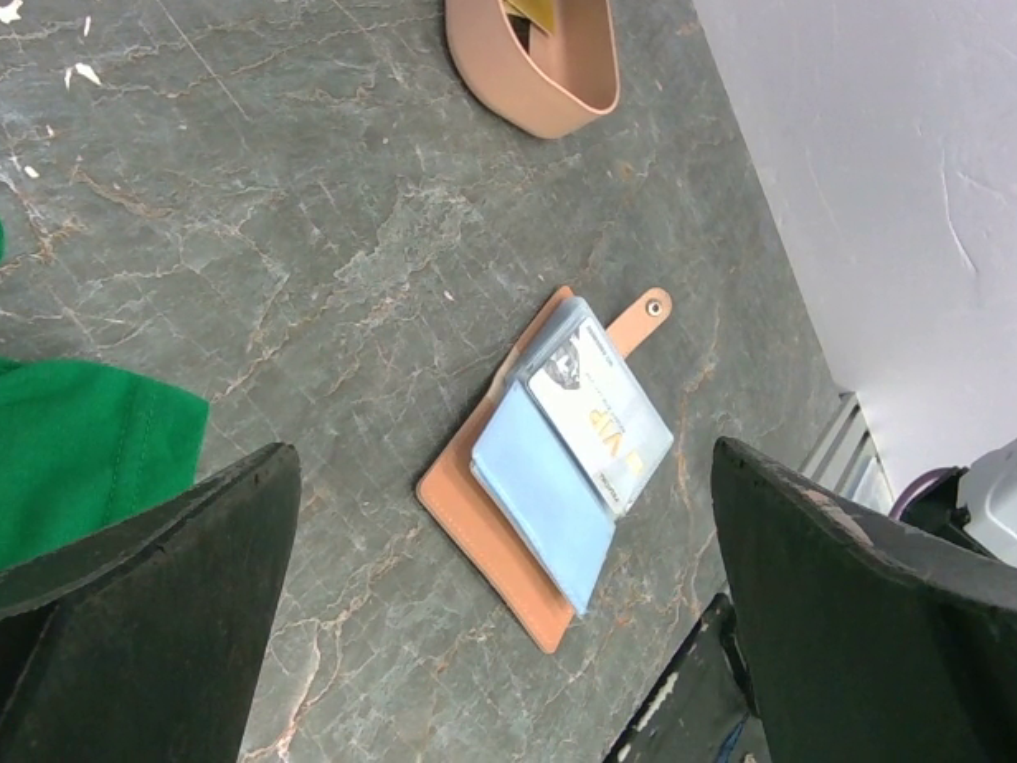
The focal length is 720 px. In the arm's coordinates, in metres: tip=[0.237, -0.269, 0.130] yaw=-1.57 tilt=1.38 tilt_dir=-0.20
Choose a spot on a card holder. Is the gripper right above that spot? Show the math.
Card holder: at (454, 497)
Going straight down, the gripper lands at: (234, 535)
Gap right in the picture ≈ 0.088 m
Gap up in the picture ≈ 0.025 m
Picture right, in the arm's axes = (cos(yaw), sin(yaw)) = (cos(-1.57), sin(-1.57)) = (0.001, -1.000)
Picture up, in the arm's axes = (-sin(yaw), cos(yaw)) = (1.000, 0.001)
Move = gap right · picture right + gap up · picture up = 0.088 · (0.001, -1.000) + 0.025 · (1.000, 0.001) = (0.025, -0.088) m
New position = tip + move = (0.237, -0.269) + (0.025, -0.088) = (0.262, -0.357) m
Distance to move = √(0.025² + (-0.088)²) = 0.091 m
Lined up (within 0.02 m)? 0.091 ≥ 0.02, so no
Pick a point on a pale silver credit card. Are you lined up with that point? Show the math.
Pale silver credit card: at (585, 390)
Going straight down, the gripper lands at: (234, 535)
Gap right in the picture ≈ 0.156 m
Gap up in the picture ≈ 0.086 m
Picture right, in the arm's axes = (cos(yaw), sin(yaw)) = (cos(-1.57), sin(-1.57)) = (0.001, -1.000)
Picture up, in the arm's axes = (-sin(yaw), cos(yaw)) = (1.000, 0.001)
Move = gap right · picture right + gap up · picture up = 0.156 · (0.001, -1.000) + 0.086 · (1.000, 0.001) = (0.086, -0.156) m
New position = tip + move = (0.237, -0.269) + (0.086, -0.156) = (0.323, -0.425) m
Distance to move = √(0.086² + (-0.156)²) = 0.178 m
Lined up (within 0.02 m)? 0.178 ≥ 0.02, so no
